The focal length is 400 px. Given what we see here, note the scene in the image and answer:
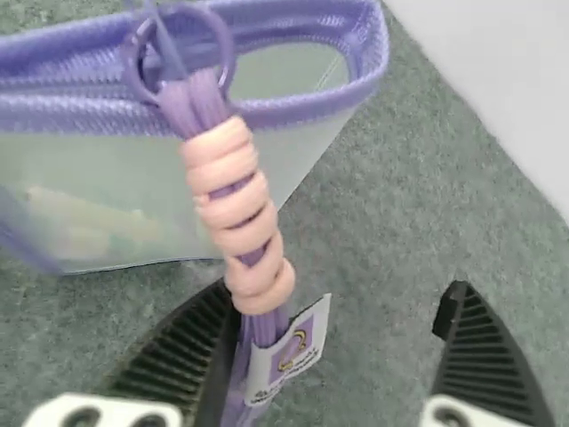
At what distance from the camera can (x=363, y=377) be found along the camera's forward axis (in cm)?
33.4

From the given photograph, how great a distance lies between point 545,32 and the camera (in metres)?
0.373

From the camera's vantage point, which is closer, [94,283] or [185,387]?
[185,387]

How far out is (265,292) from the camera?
96mm

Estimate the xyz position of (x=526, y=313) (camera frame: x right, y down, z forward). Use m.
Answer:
(0.256, 0.109, 0.440)

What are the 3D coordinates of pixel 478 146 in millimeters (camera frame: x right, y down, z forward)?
(218, -80, 473)

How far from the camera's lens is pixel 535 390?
85mm

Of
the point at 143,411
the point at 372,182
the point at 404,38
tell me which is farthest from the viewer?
the point at 404,38

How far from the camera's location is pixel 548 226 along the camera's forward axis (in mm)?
495

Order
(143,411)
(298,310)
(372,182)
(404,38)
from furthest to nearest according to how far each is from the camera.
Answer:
(404,38) → (372,182) → (298,310) → (143,411)

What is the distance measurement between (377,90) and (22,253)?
345 millimetres

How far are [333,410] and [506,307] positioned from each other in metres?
0.232

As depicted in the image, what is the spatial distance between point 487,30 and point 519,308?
0.960 ft

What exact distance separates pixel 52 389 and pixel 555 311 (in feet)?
1.637

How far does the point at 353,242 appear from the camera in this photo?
362mm

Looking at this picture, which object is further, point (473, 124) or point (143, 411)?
point (473, 124)

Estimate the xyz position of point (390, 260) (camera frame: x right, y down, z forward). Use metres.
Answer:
(0.092, 0.043, 0.376)

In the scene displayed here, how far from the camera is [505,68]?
1.369ft

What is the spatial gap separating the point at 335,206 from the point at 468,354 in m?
0.266

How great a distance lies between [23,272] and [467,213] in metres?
0.404

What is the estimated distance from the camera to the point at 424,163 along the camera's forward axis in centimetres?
42.7

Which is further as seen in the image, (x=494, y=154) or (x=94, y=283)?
(x=494, y=154)

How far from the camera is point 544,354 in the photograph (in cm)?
43.8
